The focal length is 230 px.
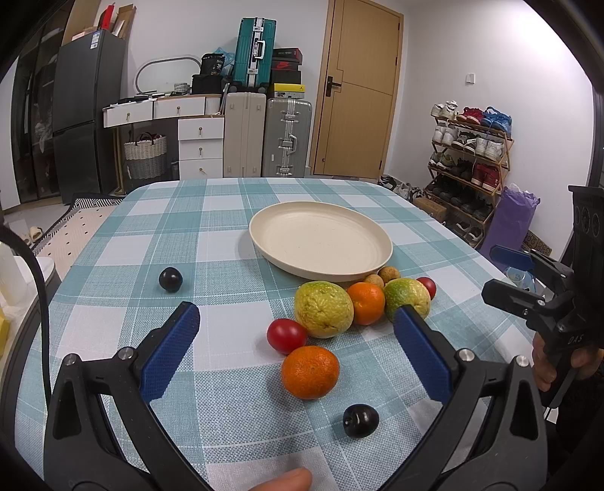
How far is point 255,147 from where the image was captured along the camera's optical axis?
1.801 metres

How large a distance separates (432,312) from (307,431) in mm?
211

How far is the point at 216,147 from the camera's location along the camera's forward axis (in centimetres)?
172.4

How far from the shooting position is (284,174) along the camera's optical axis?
196.7cm

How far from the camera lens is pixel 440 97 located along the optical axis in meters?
1.738

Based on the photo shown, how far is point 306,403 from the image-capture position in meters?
0.152

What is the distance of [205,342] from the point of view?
19.3 centimetres

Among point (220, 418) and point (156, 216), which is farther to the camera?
point (156, 216)

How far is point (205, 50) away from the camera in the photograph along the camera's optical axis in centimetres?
151.4

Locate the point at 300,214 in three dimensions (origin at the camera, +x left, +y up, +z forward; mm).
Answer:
(-9, 42, 435)

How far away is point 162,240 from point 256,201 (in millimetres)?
229

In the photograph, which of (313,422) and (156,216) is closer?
(313,422)

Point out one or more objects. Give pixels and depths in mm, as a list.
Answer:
- red tomato [286, 335]: 185 mm
- dark plum [361, 420]: 120 mm
- checked tablecloth [151, 226]: 359 mm
- cream plate [321, 238]: 378 mm
- large yellow-green citrus [323, 309]: 192 mm

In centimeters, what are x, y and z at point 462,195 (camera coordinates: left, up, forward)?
(-143.6, 35.5, 161.0)

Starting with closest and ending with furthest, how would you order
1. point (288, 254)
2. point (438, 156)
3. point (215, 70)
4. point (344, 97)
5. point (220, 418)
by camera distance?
point (220, 418), point (288, 254), point (215, 70), point (438, 156), point (344, 97)

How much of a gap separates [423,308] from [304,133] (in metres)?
1.857

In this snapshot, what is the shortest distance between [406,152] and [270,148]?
1664mm

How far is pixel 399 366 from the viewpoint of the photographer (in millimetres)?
185
